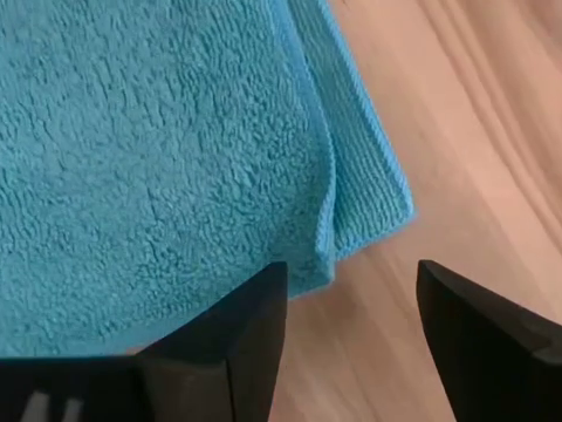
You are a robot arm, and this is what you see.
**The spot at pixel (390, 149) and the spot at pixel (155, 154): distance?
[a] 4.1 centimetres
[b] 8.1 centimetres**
b

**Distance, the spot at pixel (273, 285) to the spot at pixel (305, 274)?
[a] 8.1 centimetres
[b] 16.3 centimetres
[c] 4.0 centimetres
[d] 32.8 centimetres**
c

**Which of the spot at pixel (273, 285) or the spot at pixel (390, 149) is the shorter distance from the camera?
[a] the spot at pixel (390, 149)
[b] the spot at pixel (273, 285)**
b

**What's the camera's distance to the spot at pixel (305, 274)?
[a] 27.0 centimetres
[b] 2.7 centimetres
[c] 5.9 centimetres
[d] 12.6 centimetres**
d

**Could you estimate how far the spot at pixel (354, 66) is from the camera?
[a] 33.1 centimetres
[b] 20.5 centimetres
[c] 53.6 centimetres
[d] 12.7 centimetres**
d

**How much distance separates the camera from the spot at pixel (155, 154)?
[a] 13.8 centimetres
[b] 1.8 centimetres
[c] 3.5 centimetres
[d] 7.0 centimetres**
a

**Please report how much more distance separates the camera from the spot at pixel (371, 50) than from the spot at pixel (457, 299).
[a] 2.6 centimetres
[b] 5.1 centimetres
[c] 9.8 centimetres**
b

